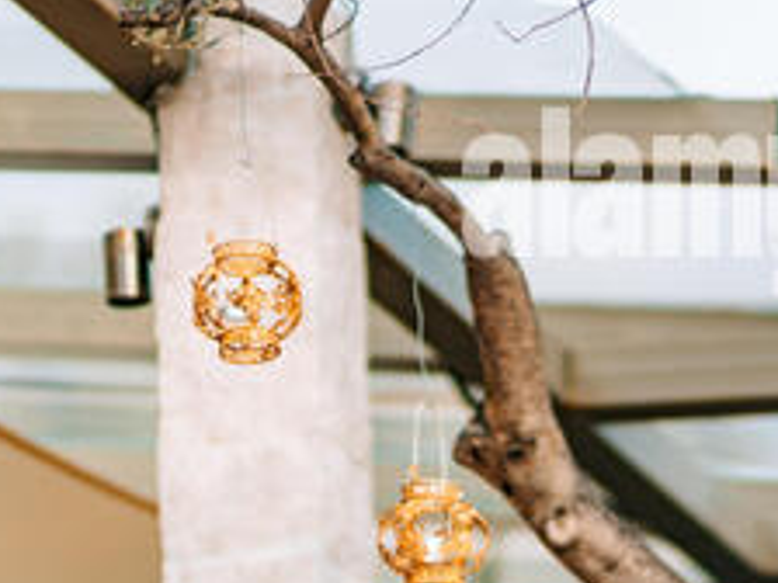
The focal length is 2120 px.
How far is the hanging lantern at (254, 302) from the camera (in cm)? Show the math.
Opposite edges: (247, 240), (247, 366)
Actual size ≈ 21.6 cm
Apparent size = 366 - 240 = 126 px
Distance from the camera = focal length · actual size / apparent size = 2120 · 21.6 / 126 = 363.4 cm
